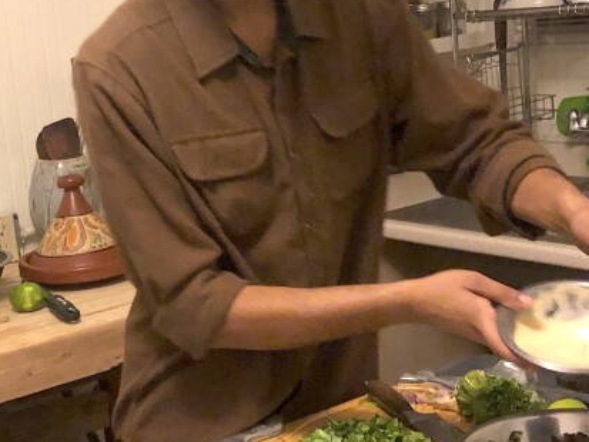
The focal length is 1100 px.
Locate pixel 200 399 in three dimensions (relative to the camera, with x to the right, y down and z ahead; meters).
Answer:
(-0.11, 0.22, 1.33)

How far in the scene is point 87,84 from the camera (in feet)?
4.14

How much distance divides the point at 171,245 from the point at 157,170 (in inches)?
3.6

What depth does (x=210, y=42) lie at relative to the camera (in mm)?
1285

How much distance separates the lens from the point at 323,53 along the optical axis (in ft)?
4.47

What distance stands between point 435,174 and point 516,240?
35.3 inches

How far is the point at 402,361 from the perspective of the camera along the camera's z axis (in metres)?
2.76

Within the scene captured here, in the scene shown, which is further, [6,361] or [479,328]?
[6,361]

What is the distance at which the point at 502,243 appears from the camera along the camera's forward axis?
2355mm

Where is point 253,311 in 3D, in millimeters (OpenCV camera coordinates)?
(-45, 97, 1189)

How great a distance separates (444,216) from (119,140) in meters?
1.50

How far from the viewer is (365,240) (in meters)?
1.43

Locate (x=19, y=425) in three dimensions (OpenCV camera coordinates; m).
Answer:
(-0.58, 0.43, 2.28)

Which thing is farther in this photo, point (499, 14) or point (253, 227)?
point (499, 14)

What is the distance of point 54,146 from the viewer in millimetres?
2540

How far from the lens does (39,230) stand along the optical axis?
8.44 ft

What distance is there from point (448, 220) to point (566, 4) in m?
0.57

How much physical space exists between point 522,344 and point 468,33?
2.08 metres

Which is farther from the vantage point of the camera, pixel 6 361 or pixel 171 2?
pixel 6 361

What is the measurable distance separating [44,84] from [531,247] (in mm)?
1172

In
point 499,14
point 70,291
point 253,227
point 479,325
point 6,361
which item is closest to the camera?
point 479,325

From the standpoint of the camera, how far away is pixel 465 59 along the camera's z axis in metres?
2.98

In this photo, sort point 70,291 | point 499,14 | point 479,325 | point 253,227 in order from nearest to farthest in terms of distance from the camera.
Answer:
1. point 479,325
2. point 253,227
3. point 70,291
4. point 499,14
